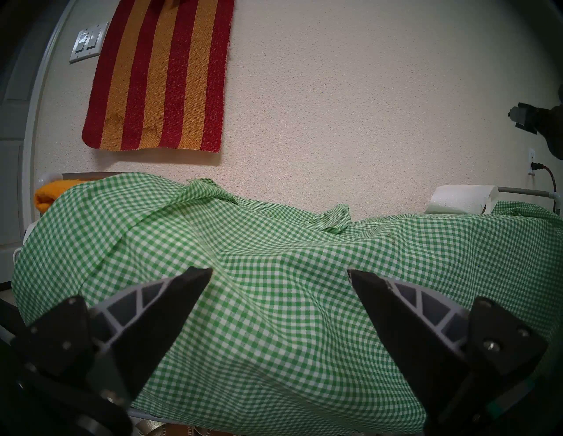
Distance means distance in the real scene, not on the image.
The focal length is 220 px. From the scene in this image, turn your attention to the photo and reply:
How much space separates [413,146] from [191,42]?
0.619 m

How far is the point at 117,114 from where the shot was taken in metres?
0.446

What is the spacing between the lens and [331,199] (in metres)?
0.532

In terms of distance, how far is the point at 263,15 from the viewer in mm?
455

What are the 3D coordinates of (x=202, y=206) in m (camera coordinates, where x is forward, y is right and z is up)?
(0.219, -0.081, 0.011)

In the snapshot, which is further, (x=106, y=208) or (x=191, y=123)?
(x=191, y=123)

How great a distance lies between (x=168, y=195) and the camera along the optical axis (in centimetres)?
18.8

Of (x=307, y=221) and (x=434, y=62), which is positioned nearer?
(x=307, y=221)

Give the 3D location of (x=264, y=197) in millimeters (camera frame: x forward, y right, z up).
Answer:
(515, -36, 47)

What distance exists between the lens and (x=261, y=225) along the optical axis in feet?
0.781

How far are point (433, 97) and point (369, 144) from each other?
25.7cm

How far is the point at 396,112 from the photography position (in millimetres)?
520

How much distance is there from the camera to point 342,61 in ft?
1.606

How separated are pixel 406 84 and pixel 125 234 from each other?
69.1 centimetres

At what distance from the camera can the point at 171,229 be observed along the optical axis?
0.157 meters

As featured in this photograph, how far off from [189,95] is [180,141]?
111mm

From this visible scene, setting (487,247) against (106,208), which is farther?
(487,247)

